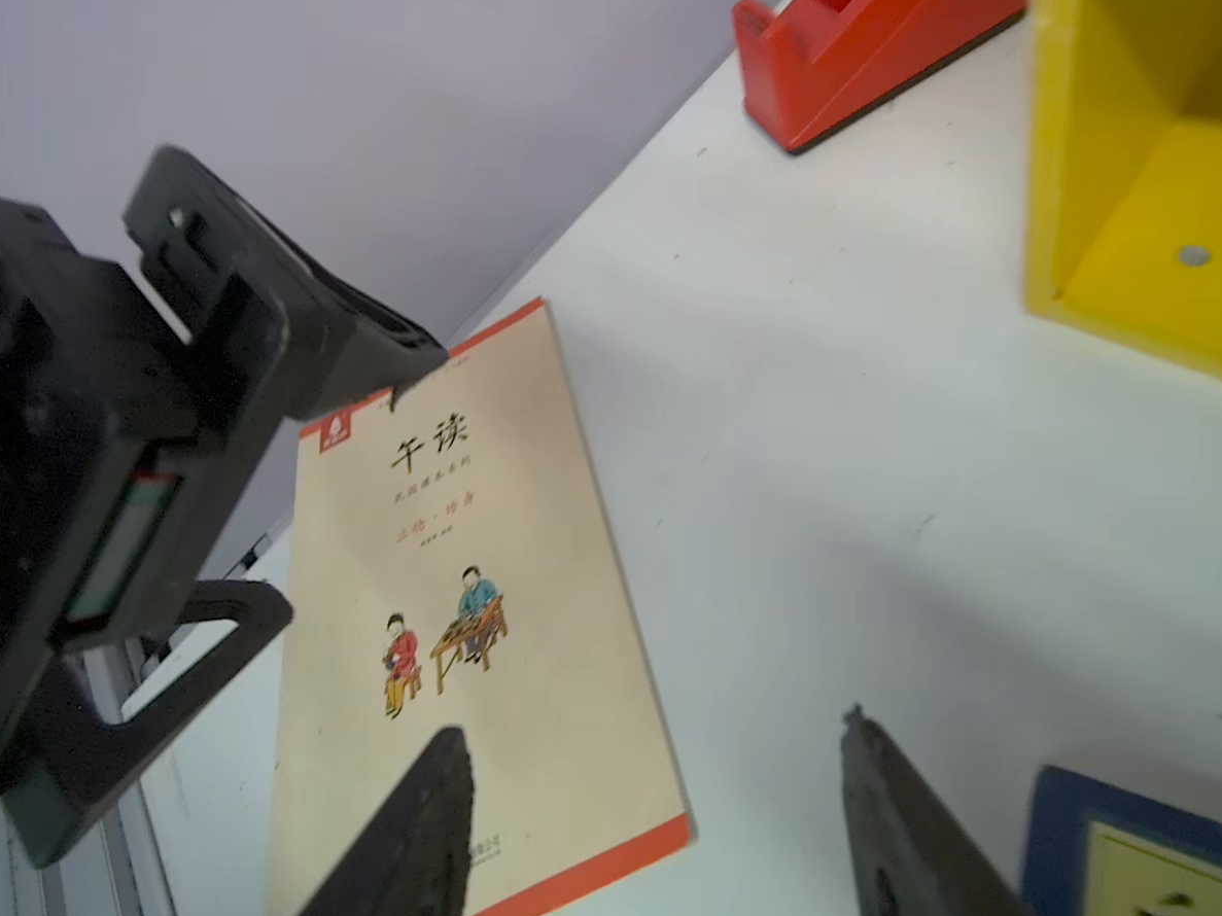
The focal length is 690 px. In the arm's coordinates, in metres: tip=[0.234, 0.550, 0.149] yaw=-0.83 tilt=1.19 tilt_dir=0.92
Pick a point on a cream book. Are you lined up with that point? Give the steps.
Cream book: at (458, 593)
Going straight down, the gripper lands at: (856, 875)
Gap right in the image ~ -0.154 m
Gap up in the image ~ 0.100 m
Image right, in the arm's axes = (cos(yaw), sin(yaw)) = (cos(-0.83), sin(-0.83)) = (0.675, -0.738)
Image up, in the arm's axes = (-sin(yaw), cos(yaw)) = (0.738, 0.675)
Move = gap right * image right + gap up * image up = -0.154 * (0.675, -0.738) + 0.100 * (0.738, 0.675) = (-0.030, 0.181) m
Goal = tip + move = (0.234, 0.550) + (-0.030, 0.181) = (0.204, 0.731) m
Distance to move = sqrt((-0.030)**2 + 0.181**2) = 0.183 m
Lined up (within 0.02 m)? 0.183 >= 0.02, so no
